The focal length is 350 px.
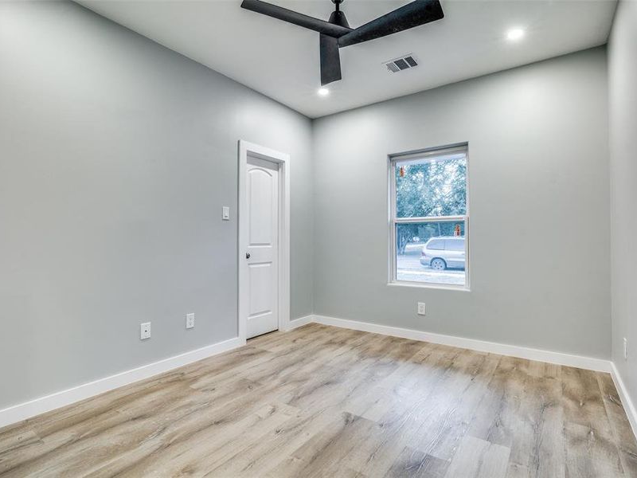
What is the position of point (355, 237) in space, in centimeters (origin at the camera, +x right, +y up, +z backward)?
(44, 2, -417)

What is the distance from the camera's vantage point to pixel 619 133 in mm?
2429

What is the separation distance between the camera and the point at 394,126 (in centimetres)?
390

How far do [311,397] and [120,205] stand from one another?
1931mm

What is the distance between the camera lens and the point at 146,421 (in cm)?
204

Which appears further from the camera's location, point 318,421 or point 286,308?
point 286,308

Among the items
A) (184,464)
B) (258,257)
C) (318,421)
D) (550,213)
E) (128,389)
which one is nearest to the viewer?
(184,464)

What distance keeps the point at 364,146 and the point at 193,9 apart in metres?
2.28

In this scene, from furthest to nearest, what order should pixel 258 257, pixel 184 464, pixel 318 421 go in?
1. pixel 258 257
2. pixel 318 421
3. pixel 184 464

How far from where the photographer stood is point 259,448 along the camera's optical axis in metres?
1.78

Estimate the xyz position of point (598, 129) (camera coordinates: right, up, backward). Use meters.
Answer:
(2.28, 0.89, -2.89)

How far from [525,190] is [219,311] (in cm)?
300

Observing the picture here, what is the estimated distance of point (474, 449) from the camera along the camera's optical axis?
5.87ft

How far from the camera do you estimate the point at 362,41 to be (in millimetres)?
2222

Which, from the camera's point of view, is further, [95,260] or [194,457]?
[95,260]

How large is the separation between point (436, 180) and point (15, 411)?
3.85 m

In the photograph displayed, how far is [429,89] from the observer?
3669 millimetres

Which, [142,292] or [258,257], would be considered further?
[258,257]

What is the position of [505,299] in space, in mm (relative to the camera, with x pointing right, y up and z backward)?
(1719, -554, -3255)

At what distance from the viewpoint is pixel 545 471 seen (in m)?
1.63

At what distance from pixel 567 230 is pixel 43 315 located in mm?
3933

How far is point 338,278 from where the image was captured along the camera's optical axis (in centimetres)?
431

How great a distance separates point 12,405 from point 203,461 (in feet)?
4.19
